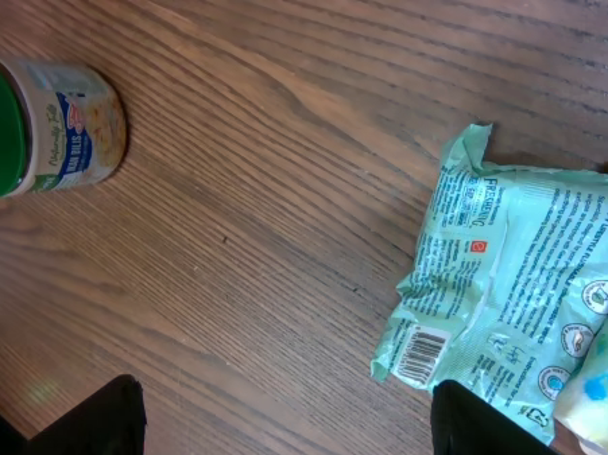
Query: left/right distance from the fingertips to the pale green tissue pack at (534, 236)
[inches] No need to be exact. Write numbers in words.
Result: right by three inches
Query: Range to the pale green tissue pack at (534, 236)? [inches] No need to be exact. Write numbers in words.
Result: six inches
